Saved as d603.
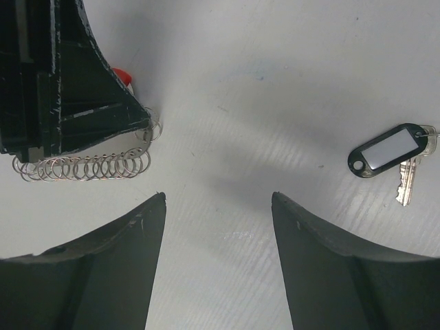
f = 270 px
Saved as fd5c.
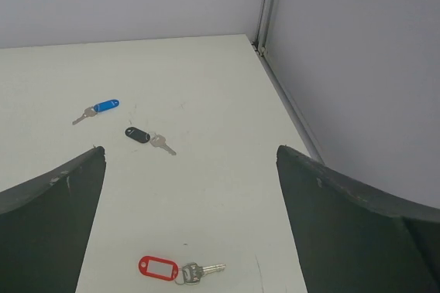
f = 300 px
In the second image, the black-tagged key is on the left.
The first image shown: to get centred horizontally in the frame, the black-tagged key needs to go left.
